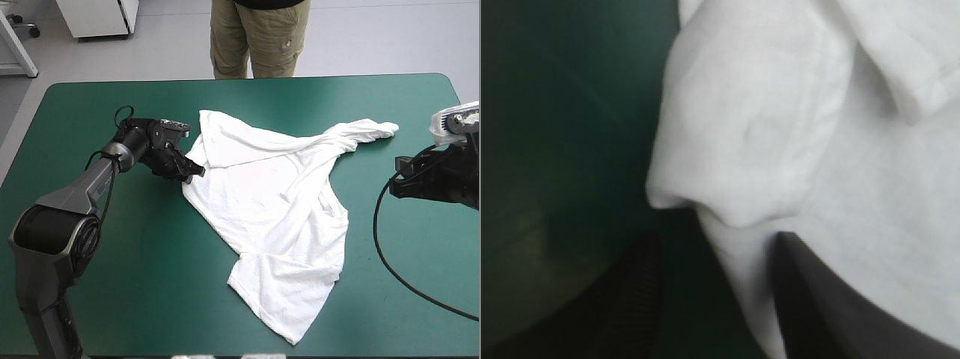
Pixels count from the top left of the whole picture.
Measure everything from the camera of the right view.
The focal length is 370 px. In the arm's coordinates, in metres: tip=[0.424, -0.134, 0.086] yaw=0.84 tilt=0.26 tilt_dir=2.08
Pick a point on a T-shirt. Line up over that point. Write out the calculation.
T-shirt: pixel (780, 135)
Going straight down, the gripper lands at: (722, 258)
Offset right in the picture ~ 0.016 m
Offset up in the picture ~ 0.040 m
Picture right, in the arm's axes = (cos(yaw), sin(yaw)) = (cos(0.84), sin(0.84)) = (0.667, 0.745)
Picture up, in the arm's axes = (-sin(yaw), cos(yaw)) = (-0.745, 0.667)
Move = offset right * picture right + offset up * picture up = 0.016 * (0.667, 0.745) + 0.040 * (-0.745, 0.667) = (-0.019, 0.039) m
New position = tip + move = (0.424, -0.134) + (-0.019, 0.039) = (0.405, -0.095) m
Length of the move = sqrt((-0.019)**2 + 0.039**2) = 0.043 m
Lined up to begin with (within 0.02 m)? 0.043 >= 0.02, so no
